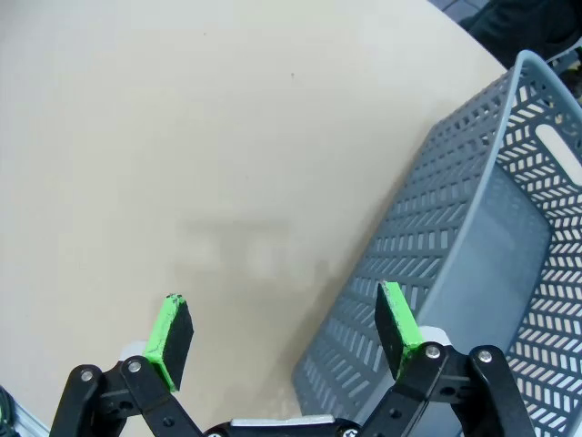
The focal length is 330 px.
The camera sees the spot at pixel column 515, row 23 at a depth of 627 millimeters.
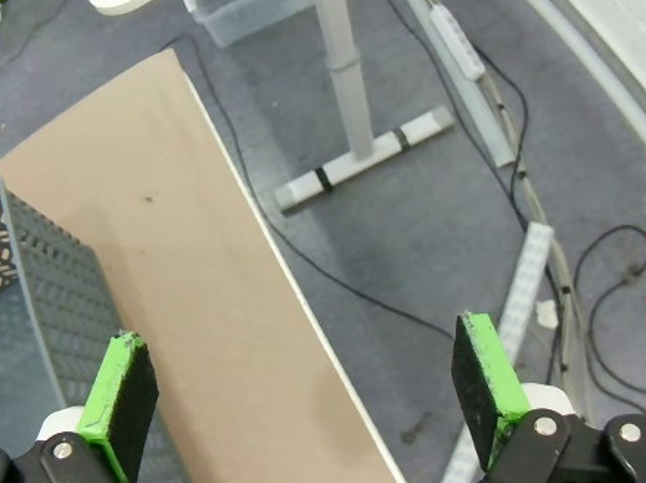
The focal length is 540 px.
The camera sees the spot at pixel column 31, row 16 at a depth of 1894 millimeters.
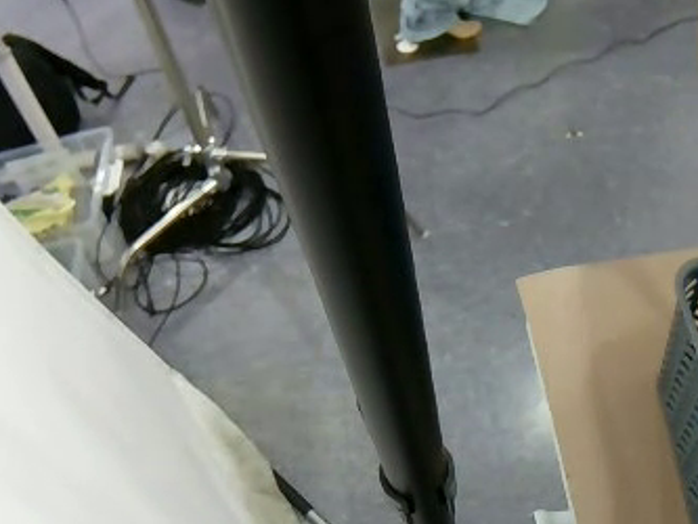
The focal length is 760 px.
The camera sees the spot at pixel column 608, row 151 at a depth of 1863 millimeters.
